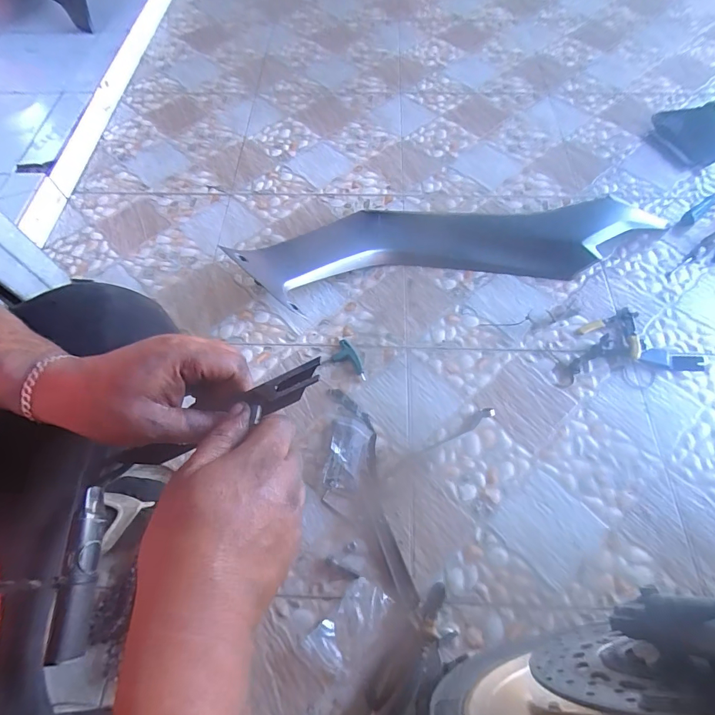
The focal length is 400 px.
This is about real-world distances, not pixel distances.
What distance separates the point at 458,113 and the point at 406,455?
90.9cm

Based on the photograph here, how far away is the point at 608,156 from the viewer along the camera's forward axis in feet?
3.17

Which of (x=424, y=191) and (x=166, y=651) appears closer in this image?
(x=166, y=651)

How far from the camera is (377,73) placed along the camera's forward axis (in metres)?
1.09

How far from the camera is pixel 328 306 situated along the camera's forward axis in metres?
0.80

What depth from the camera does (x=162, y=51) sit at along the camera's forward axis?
1.13 metres

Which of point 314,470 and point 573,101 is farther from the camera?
point 573,101

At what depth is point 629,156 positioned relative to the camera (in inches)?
37.93

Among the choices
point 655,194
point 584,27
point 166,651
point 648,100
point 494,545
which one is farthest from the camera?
point 584,27

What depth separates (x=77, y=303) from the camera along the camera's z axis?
335 mm

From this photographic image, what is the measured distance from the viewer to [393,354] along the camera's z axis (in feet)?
2.43

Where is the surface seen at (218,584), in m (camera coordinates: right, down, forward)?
(-0.067, 0.110, 0.195)

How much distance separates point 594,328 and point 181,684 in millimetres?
806

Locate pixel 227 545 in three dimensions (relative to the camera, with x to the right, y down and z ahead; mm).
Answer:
(-66, 96, 205)

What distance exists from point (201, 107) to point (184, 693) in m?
1.22

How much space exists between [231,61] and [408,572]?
1.32 metres

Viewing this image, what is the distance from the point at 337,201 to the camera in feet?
3.02

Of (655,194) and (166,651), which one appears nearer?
(166,651)

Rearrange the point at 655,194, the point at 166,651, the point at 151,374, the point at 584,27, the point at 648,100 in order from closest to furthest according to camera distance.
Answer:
the point at 166,651 < the point at 151,374 < the point at 655,194 < the point at 648,100 < the point at 584,27

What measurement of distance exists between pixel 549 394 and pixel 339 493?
1.296ft

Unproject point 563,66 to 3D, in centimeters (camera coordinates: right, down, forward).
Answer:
(56.0, -79.3, 109.9)

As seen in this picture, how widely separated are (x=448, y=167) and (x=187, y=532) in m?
0.97

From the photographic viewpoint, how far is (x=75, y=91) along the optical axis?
3.388ft
